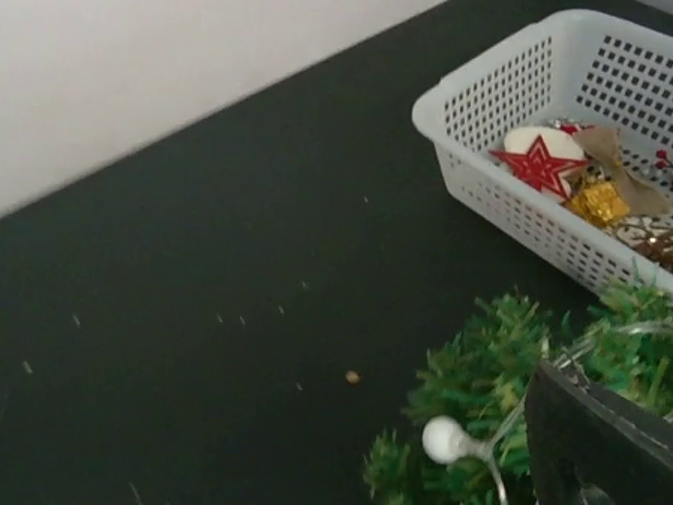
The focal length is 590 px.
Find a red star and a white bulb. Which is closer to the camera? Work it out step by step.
Red star: pixel (534, 167), depth ≈ 56.7 cm
White bulb: pixel (447, 444), depth ≈ 21.9 cm
Depths: 21.9 < 56.7
Answer: white bulb
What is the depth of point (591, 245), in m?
0.419
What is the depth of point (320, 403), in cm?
46.9
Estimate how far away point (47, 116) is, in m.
0.615
